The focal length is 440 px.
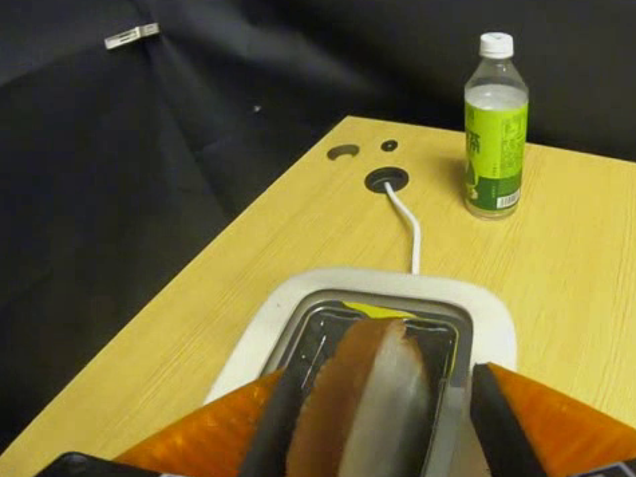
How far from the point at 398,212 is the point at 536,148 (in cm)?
24.1

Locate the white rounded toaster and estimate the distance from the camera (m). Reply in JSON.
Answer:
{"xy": [482, 318], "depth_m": 0.174}

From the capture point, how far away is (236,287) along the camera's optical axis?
0.476m

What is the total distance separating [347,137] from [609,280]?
1.513ft

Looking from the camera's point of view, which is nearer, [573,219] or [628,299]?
[628,299]

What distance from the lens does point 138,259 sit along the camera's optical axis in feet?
2.778

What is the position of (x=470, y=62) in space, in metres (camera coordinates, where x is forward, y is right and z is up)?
(0.533, 0.205, 0.278)

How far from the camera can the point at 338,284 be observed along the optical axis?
0.205 meters

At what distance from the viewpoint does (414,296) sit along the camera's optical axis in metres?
0.192

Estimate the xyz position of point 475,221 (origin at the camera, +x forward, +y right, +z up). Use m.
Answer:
(0.461, 0.173, 0.020)

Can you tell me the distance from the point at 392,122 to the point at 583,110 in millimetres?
307

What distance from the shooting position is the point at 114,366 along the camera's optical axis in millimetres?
428

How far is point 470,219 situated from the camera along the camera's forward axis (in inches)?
18.39

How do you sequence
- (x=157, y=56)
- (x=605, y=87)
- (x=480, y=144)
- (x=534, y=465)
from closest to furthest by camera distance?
(x=534, y=465)
(x=480, y=144)
(x=605, y=87)
(x=157, y=56)

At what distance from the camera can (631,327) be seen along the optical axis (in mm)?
305

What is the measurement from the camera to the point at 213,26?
674mm

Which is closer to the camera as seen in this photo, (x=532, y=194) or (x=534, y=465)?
(x=534, y=465)

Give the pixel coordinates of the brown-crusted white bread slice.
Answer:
(359, 445)

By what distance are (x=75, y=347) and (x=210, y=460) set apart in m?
0.853
